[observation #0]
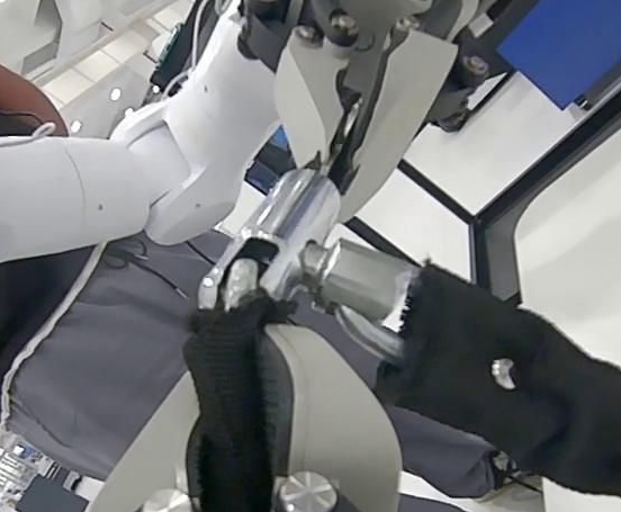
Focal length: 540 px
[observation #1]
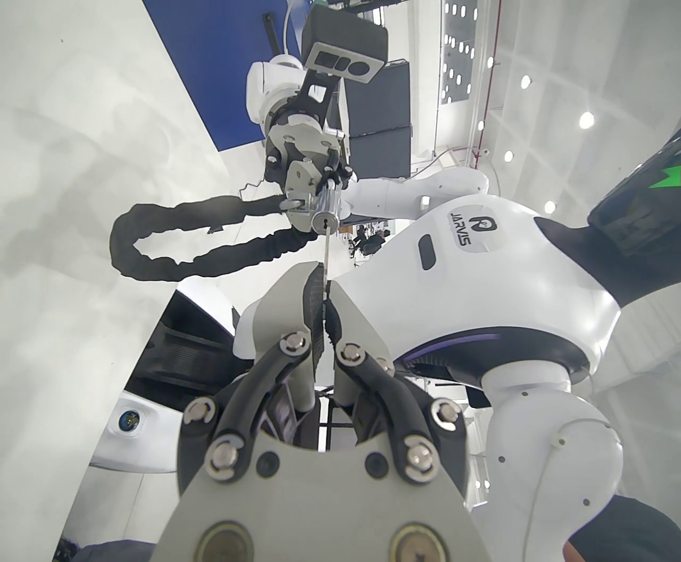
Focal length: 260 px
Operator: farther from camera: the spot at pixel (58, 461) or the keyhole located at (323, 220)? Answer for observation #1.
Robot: The spot at pixel (58, 461)
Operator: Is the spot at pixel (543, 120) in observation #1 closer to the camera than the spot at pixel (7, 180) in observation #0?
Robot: No
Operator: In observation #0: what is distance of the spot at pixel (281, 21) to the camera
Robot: 0.199 m
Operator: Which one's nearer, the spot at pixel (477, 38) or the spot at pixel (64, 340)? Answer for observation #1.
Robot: The spot at pixel (64, 340)
